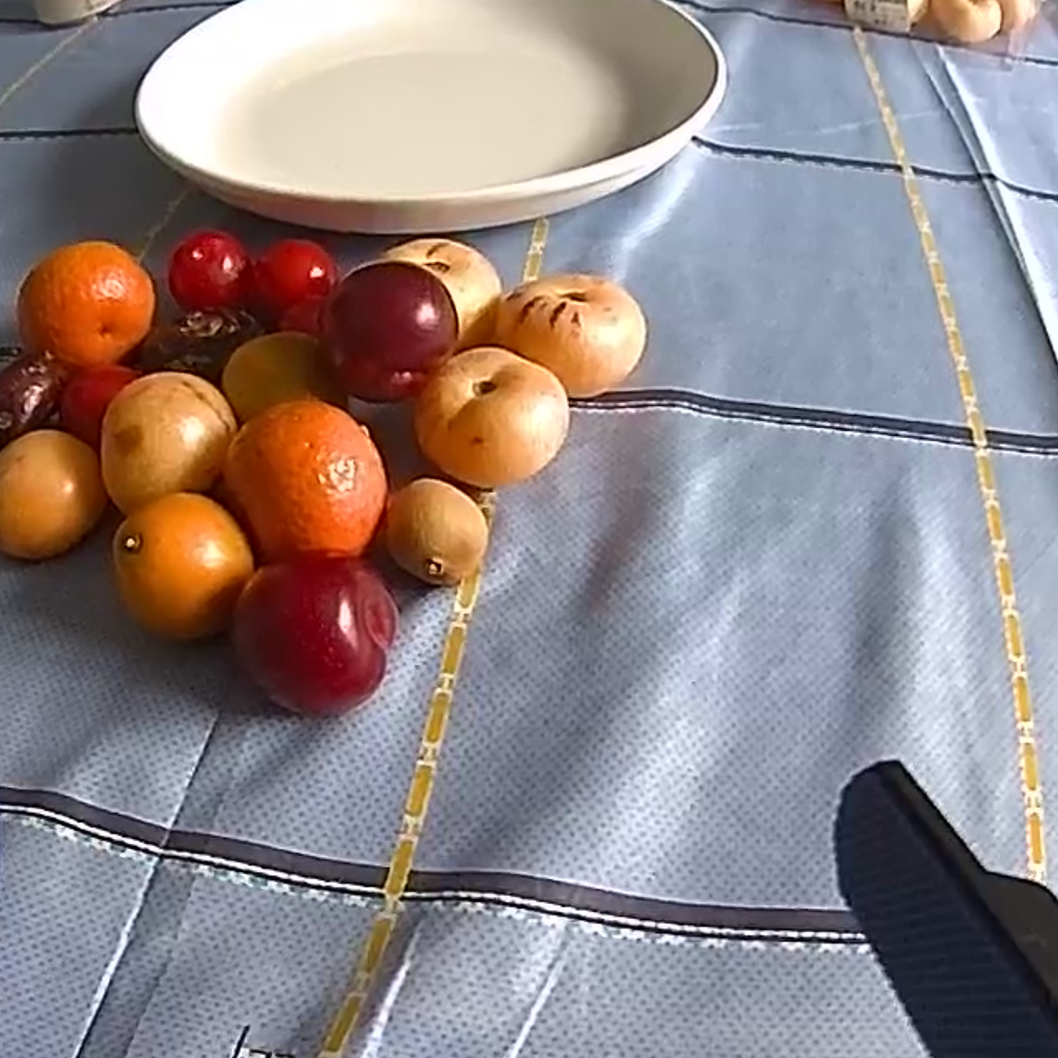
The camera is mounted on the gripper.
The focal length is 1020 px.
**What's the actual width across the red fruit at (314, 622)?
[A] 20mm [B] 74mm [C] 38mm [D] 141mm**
[C]

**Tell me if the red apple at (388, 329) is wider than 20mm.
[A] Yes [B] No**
[A]

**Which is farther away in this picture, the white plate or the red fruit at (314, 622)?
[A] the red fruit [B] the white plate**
[B]

